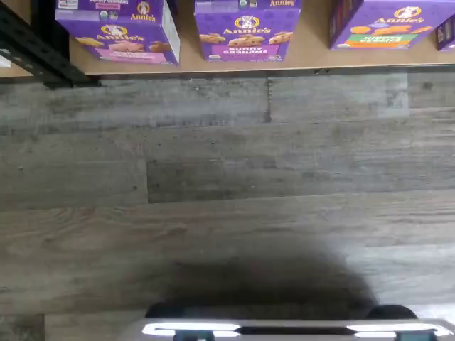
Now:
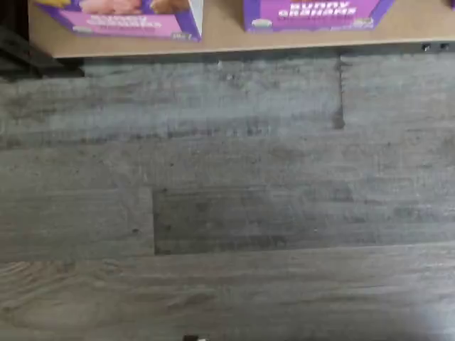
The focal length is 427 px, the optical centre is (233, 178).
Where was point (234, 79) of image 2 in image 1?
[200, 89]
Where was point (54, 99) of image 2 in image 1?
[81, 101]
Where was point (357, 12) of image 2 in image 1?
[268, 52]
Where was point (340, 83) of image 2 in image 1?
[268, 93]
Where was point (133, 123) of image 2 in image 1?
[134, 117]
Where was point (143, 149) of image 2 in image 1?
[140, 134]
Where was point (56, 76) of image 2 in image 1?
[83, 86]
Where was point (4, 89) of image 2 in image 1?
[47, 94]
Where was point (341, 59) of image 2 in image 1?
[268, 78]
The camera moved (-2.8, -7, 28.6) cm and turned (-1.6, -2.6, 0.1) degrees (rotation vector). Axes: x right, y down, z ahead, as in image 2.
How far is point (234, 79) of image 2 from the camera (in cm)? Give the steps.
Same point in image 1: (200, 89)
Lens distortion: small
With the camera's turn undone = (200, 89) rotated by (1.6, 2.6, -0.1) degrees = (219, 77)
Parallax in x = 219 - 234 = -15 px
Pixels from centre = 219 - 233 = -14 px
Depth = (focal length · move right - pixels from centre · move ahead) / parallax = (427 · (-2.8) - (-14) · 28.6) / (-15) = (-1195.6 - (-400.4)) / (-15) = -795.2 / (-15) = 53.0 cm
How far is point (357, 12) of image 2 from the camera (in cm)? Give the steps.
Same point in image 1: (268, 52)
Lens distortion: small
With the camera's turn undone = (268, 52) rotated by (1.6, 2.6, -0.1) degrees = (288, 38)
Parallax in x = 288 - 357 = -69 px
Pixels from centre = 288 - 233 = 55 px
Depth = (focal length · move right - pixels from centre · move ahead) / parallax = (427 · (-2.8) - 55 · 28.6) / (-69) = (-1195.6 - 1573) / (-69) = -2768.6 / (-69) = 40.1 cm
